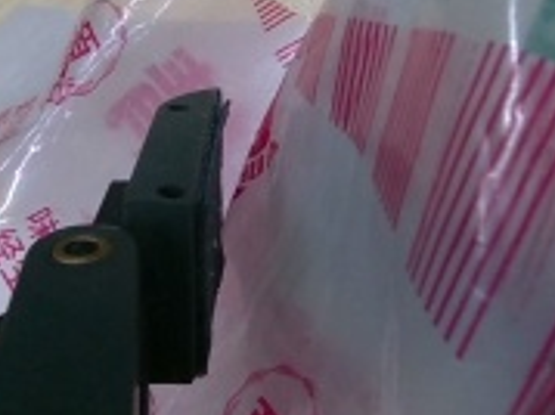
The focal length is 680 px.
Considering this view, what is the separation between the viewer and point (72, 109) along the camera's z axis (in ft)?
0.517

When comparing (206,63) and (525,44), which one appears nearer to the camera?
(525,44)

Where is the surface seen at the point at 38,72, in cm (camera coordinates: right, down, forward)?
(-6.2, -3.5, 17.1)

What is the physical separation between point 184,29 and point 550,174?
12.5cm

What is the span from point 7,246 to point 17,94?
46 mm

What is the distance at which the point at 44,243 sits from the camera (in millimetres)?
76

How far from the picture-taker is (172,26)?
0.534ft

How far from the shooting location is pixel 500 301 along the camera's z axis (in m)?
0.056

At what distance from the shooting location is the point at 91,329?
63 mm

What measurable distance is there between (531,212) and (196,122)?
0.056 metres

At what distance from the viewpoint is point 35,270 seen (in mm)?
70

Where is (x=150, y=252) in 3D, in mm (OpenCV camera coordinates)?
(-15, 5, 79)

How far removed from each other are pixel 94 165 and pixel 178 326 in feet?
0.258

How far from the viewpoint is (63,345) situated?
0.201 ft

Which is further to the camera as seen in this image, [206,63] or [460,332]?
[206,63]

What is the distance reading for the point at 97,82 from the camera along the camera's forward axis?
0.523 feet

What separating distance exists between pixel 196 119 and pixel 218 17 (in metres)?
0.072

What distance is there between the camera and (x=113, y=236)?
76 millimetres

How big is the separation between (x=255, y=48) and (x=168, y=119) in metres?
0.060

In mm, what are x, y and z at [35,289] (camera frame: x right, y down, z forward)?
(-24, 8, 68)
